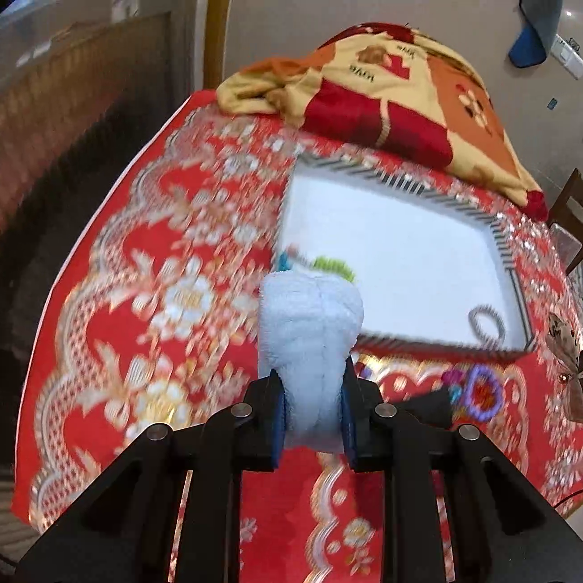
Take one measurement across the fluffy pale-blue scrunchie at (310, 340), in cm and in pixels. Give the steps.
True span ≈ 3.7 cm
Opposite edges: (258, 350), (345, 361)
Apparent span = √((345 - 258)² + (361 - 350)²) = 88 px
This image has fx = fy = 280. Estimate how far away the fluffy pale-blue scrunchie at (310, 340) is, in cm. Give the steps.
Distance from the camera = focal length × true span / apparent span = 280 × 3.7 / 88 = 11.8 cm
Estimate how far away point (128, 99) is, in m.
0.342
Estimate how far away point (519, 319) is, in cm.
29.9
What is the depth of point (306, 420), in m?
0.101
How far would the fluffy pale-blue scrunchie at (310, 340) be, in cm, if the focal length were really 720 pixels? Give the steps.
Distance from the camera = focal length × true span / apparent span = 720 × 3.7 / 88 = 30.3 cm
